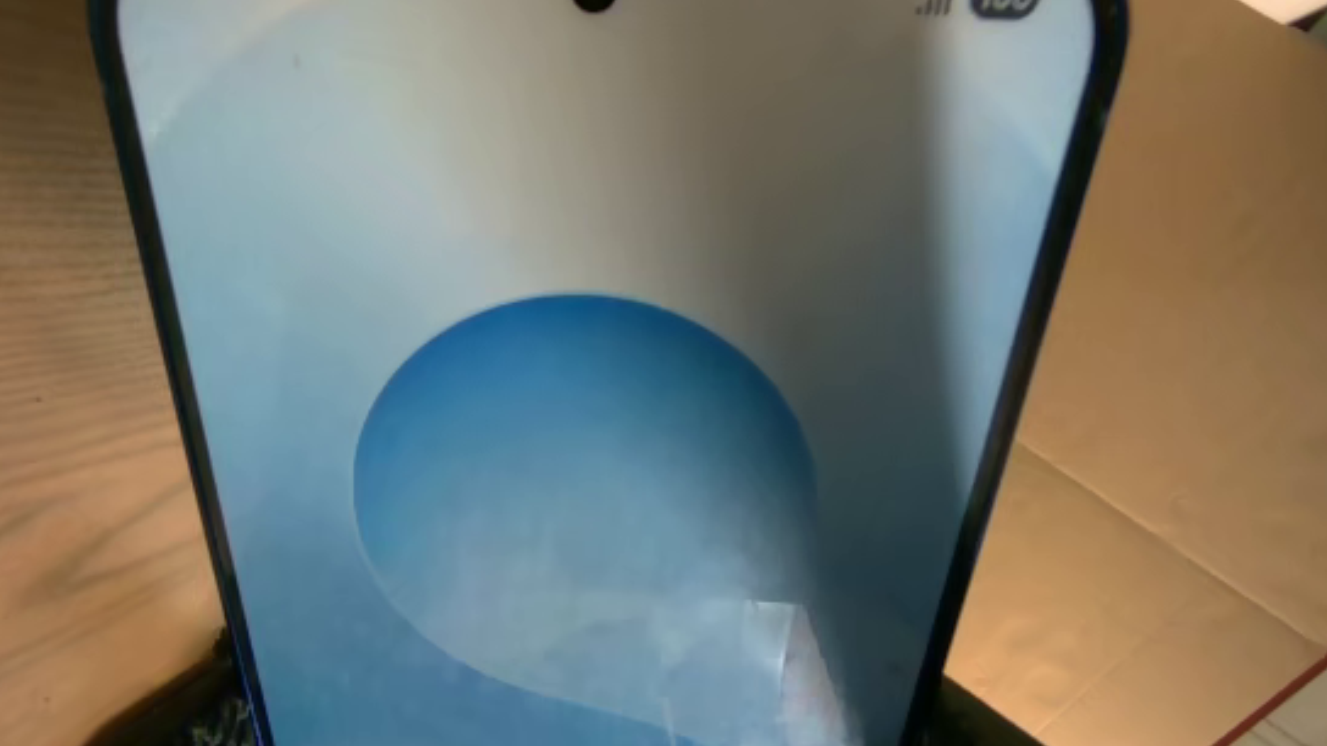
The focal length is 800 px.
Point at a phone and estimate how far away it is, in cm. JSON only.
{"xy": [601, 254], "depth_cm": 6.9}
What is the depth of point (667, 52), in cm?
6.2
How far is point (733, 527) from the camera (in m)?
0.079
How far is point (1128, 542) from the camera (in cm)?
79.9
